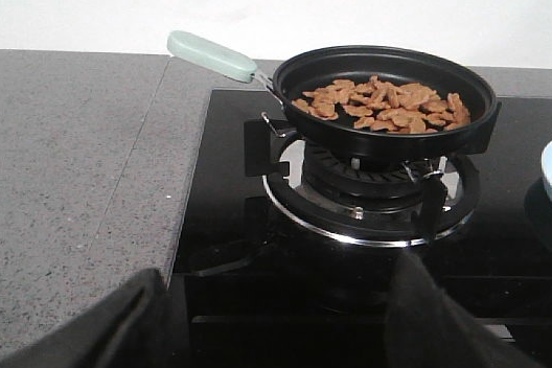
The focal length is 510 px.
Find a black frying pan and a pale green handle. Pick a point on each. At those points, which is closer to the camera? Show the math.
Black frying pan: pixel (312, 69), depth ≈ 44.3 cm
Pale green handle: pixel (188, 47), depth ≈ 35.7 cm
Depths: 35.7 < 44.3
Closer: pale green handle
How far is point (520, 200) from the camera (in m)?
0.423
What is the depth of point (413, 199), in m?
0.387
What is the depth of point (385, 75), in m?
0.461
